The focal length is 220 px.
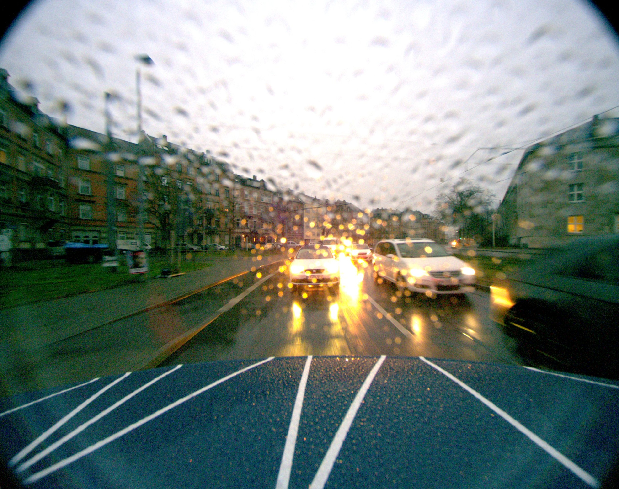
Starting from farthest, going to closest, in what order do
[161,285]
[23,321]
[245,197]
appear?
[245,197]
[161,285]
[23,321]

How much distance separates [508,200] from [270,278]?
68.1m

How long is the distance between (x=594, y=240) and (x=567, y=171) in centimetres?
814

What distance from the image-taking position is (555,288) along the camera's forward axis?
2.20 meters

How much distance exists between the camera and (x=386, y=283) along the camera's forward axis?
7532mm

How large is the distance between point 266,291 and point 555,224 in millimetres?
35205

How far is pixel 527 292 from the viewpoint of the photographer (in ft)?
8.08

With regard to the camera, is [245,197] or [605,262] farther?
[245,197]

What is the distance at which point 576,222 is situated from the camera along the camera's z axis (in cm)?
2922

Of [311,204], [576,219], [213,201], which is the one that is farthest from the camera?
[311,204]

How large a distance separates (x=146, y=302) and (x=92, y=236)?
129 ft

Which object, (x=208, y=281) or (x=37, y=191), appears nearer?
(x=208, y=281)

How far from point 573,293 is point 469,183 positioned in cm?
6612

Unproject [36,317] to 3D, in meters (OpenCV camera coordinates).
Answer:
(-5.94, 1.53, 4.72)

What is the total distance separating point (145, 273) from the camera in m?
8.23

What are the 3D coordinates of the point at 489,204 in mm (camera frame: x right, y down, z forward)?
(43156, -10375, 52532)

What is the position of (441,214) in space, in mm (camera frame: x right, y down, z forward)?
(33034, -8305, 54947)

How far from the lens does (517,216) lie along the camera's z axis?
1404 inches

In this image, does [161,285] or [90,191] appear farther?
[90,191]

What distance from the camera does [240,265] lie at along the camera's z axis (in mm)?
16367

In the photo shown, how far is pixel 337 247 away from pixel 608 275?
28.5m

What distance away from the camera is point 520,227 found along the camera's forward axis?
3460 cm

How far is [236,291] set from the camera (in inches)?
314
